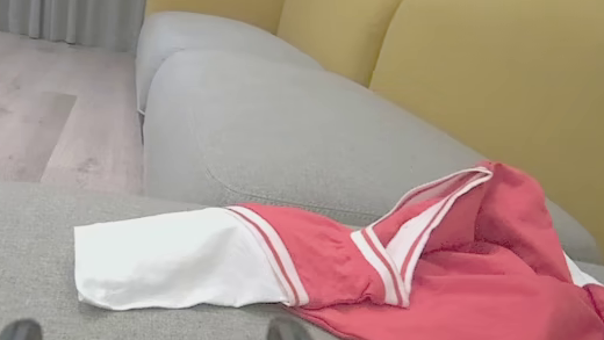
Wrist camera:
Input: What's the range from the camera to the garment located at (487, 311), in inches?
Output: ~13.9 inches
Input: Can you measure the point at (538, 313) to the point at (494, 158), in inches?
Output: ~33.8 inches
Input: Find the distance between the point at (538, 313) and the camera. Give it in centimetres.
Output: ~34.9 centimetres
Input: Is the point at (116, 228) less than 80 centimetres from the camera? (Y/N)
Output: Y
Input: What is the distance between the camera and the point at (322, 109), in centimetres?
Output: ~107.1 centimetres
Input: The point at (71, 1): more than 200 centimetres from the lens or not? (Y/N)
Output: Y
